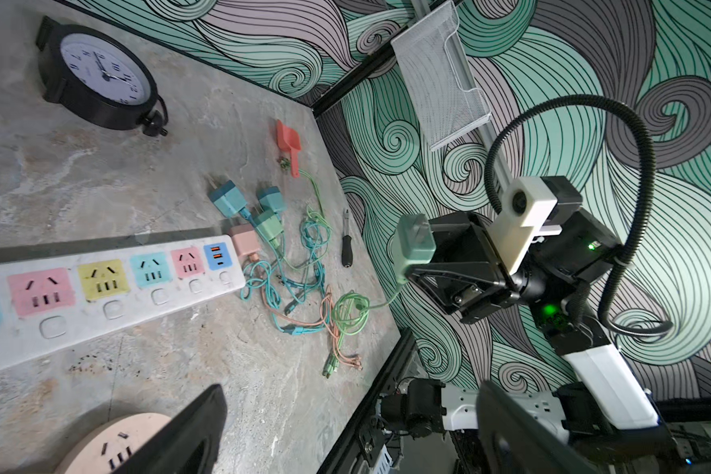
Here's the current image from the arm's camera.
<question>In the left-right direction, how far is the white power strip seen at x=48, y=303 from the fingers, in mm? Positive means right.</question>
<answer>-260</answer>
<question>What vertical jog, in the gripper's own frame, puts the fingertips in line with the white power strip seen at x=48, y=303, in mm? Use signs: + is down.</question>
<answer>63</answer>
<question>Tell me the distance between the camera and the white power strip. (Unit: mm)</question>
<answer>233</answer>
